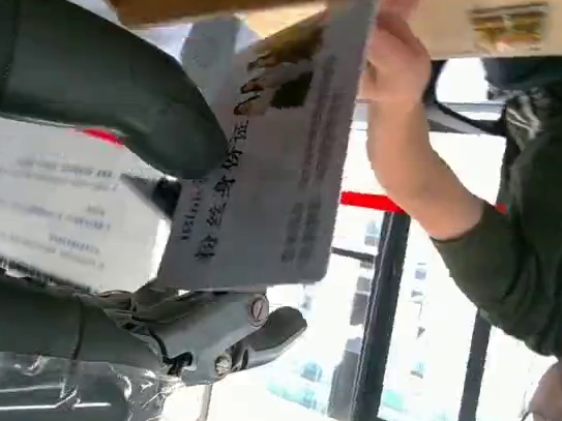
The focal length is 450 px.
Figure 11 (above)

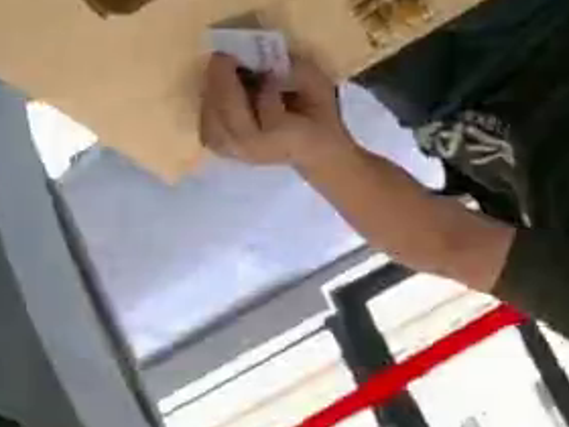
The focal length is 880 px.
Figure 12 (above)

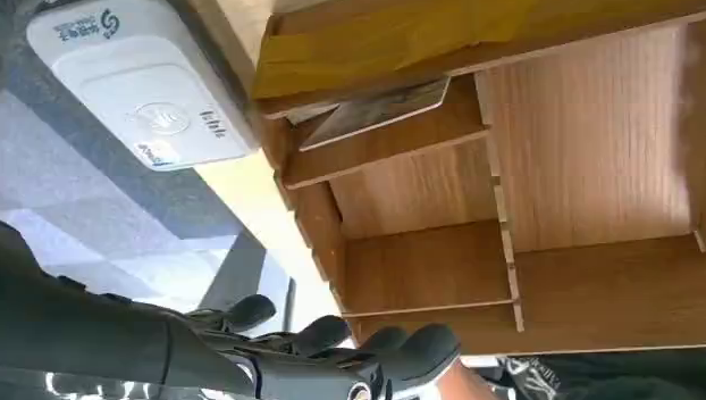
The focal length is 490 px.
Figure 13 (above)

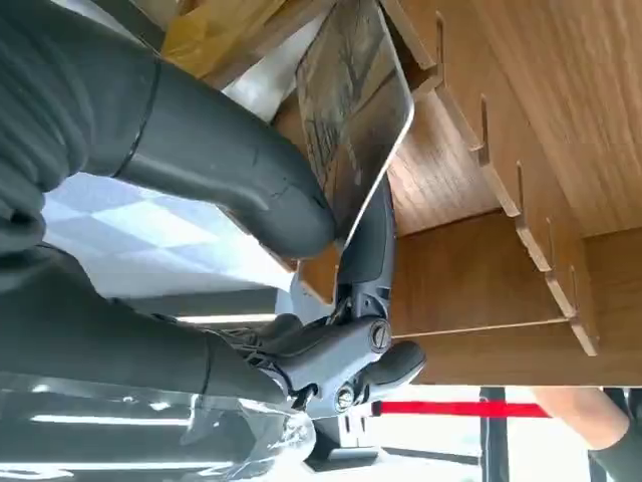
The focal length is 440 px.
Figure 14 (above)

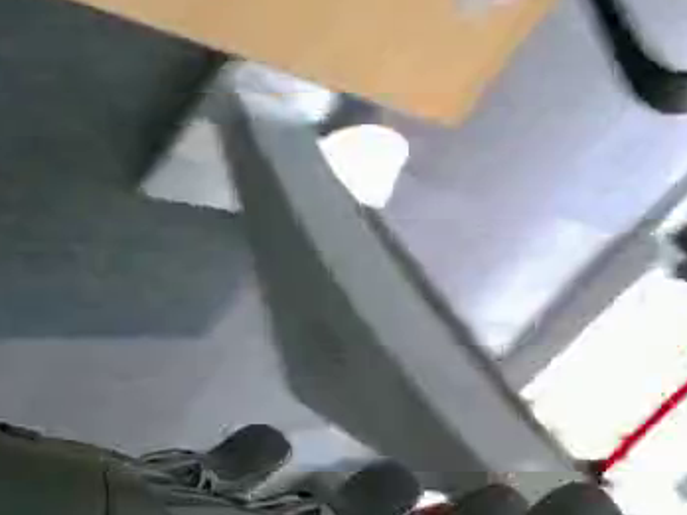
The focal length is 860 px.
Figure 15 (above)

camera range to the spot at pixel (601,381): 3.69 meters.
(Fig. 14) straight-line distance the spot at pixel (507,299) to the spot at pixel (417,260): 0.05 meters.
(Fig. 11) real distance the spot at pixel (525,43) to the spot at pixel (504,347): 3.12 meters.
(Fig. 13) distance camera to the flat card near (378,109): 0.20 meters.
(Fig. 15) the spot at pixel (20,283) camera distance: 1.69 meters.
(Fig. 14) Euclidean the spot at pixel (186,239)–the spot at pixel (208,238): 0.15 meters.
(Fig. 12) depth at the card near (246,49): 0.68 meters.
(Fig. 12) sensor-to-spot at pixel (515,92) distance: 1.08 meters.
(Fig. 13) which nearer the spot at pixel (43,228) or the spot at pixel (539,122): The spot at pixel (539,122).
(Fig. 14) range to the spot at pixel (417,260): 0.23 meters.
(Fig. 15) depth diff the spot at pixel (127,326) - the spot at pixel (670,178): -1.44 meters.
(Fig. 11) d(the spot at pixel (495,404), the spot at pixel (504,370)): 0.23 meters.
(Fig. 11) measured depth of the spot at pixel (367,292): 3.50 meters.
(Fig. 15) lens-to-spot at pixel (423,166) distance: 2.29 meters.
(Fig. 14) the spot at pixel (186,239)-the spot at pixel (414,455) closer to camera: The spot at pixel (186,239).
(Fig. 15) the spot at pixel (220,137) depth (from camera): 1.64 meters.
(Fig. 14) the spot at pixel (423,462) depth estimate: 3.37 meters.
